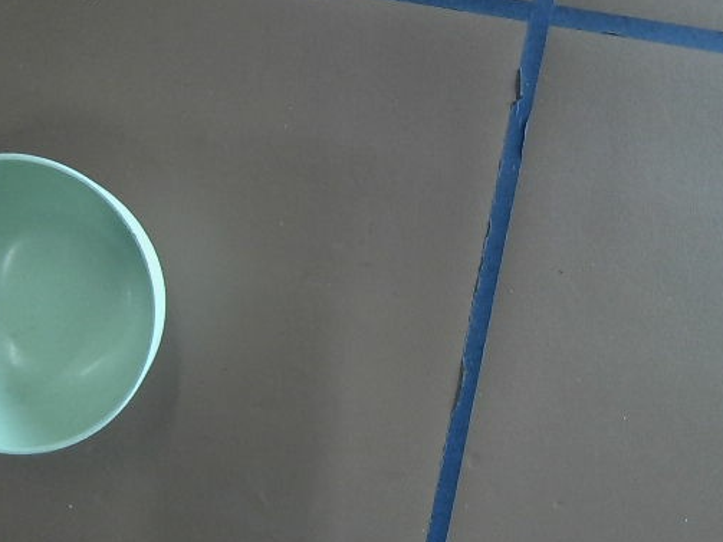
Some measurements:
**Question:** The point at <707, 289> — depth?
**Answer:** About 0.331 metres

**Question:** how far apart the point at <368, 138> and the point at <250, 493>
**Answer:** About 0.195 metres

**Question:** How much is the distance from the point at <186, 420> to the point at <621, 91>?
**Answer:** About 0.277 metres

